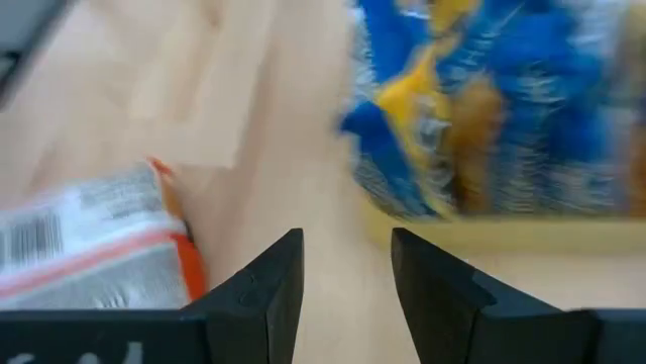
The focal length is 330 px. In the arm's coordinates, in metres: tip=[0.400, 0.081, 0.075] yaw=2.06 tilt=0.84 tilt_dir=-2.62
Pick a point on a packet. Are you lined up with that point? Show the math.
Packet: at (99, 251)
Where the gripper would land if lowered vertically: (342, 287)
Gap right in the picture ≈ -0.120 m
Gap up in the picture ≈ 0.009 m
Picture right, in the arm's axes = (cos(yaw), sin(yaw)) = (cos(2.06), sin(2.06)) = (-0.470, 0.883)
Picture up, in the arm's axes = (-sin(yaw), cos(yaw)) = (-0.883, -0.470)
Move = gap right · picture right + gap up · picture up = -0.120 · (-0.470, 0.883) + 0.009 · (-0.883, -0.470) = (0.048, -0.110) m
Goal = tip + move = (0.400, 0.081) + (0.048, -0.110) = (0.448, -0.029) m
Distance to move = √(0.048² + (-0.110)²) = 0.120 m
Lined up (within 0.02 m)? 0.120 ≥ 0.02, so no
